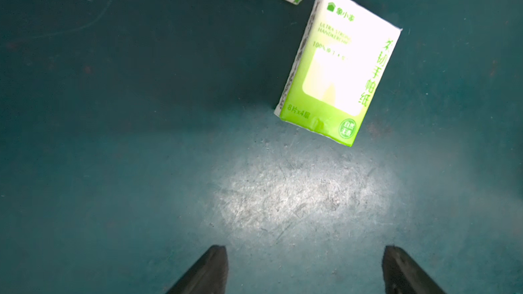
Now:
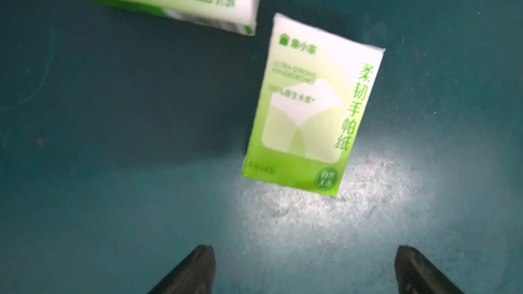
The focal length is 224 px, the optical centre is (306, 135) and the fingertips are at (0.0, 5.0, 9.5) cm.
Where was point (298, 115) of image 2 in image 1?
[333, 70]
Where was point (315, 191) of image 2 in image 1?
[336, 139]
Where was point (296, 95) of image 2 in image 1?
[335, 53]
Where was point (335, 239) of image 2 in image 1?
[338, 196]
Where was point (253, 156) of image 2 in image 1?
[293, 100]
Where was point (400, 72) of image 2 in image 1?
[404, 56]
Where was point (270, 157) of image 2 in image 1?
[306, 103]
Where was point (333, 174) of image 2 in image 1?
[353, 125]
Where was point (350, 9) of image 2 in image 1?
out of view
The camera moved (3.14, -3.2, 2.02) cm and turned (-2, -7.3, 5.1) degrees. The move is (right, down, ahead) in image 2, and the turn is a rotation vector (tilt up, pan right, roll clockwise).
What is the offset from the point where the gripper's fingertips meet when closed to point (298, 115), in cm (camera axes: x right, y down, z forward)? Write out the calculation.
In image 1: (333, 70)
Lens distortion: small
Corrected for the turn = (333, 70) rotated by (2, 7.3, -5.1) degrees = (356, 56)
Disparity in y = 56 - 115 = -59 px
Pixels from centre = 56 - 135 = -79 px
Depth = (focal length * move down - pixels from centre * move ahead) / disparity = (224 * (-3.2) - (-79) * 2.02) / (-59) = (-716.8 - (-159.58)) / (-59) = -557.22 / (-59) = 9.4 cm
Right of the camera = (x - centre x) * depth / focal length = (298 - 306) * 9.4 / 224 = -0.3 cm
Down from the camera = (y - centre y) * depth / focal length = (115 - 135) * 9.4 / 224 = -0.8 cm
From the fingertips = (right, down, depth) - fingertips = (-0.3, -0.8, 9.4) - (0.0, 5.0, 9.5) = (-0.3, -5.8, -0.1) cm
Between the fingers? no
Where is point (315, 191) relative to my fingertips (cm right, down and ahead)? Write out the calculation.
In image 1: (336, 139)
Lens distortion: small
Corrected for the turn = (336, 139) rotated by (2, 7.3, -5.1) degrees = (366, 127)
Disparity in y = 127 - 191 = -64 px
Pixels from centre = 127 - 135 = -8 px
Depth = (focal length * move down - pixels from centre * move ahead) / disparity = (224 * (-3.2) - (-8) * 2.02) / (-64) = (-716.8 - (-16.16)) / (-64) = -700.64 / (-64) = 10.9 cm
Right of the camera: about 0.4 cm
Down from the camera: about 2.6 cm
From the fingertips = (right, down, depth) - fingertips = (0.4, 2.6, 10.9) - (0.0, 5.0, 9.5) = (0.4, -2.4, 1.4) cm
Between the fingers? no
